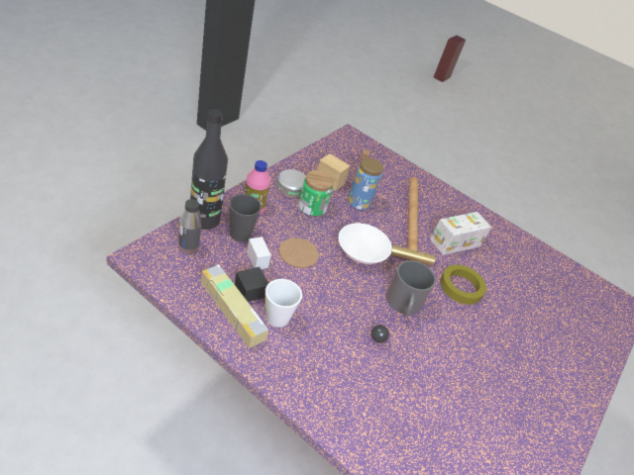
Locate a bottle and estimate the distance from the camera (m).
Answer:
[190,228], 1.189 m

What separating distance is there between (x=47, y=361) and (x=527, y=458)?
143.0cm

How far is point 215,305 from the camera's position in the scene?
1.16 m

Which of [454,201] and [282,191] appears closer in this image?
[282,191]

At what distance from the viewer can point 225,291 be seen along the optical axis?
114.2 centimetres

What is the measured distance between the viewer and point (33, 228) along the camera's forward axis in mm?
2112

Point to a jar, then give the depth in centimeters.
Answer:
(366, 183), 142.7 centimeters

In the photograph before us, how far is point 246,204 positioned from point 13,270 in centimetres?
114.5

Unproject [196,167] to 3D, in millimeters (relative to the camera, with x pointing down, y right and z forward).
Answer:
(-153, -263, 1200)

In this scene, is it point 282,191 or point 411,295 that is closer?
point 411,295

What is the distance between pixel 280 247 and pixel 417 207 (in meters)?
0.43

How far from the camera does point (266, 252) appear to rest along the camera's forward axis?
123.9cm

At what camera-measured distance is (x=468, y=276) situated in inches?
54.41

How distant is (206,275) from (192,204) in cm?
15.5

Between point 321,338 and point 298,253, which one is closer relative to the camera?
point 321,338

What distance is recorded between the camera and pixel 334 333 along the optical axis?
1.18 m

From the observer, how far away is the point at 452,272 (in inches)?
53.86

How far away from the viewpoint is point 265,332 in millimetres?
1098

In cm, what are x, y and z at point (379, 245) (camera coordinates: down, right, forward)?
(2.1, 15.7, 138.5)

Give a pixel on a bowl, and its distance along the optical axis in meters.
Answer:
[365, 243], 1.394 meters
